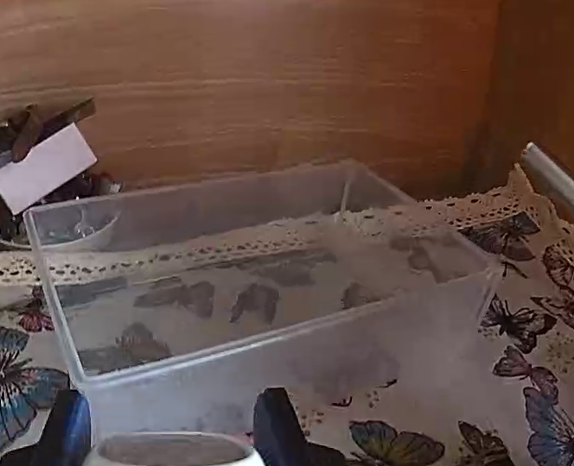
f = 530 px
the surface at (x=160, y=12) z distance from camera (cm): 38.8
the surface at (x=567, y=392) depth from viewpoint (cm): 33.0
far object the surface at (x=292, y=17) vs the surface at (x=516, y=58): surface at (x=516, y=58)
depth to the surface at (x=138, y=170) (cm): 44.6
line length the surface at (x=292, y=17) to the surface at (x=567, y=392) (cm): 36.8
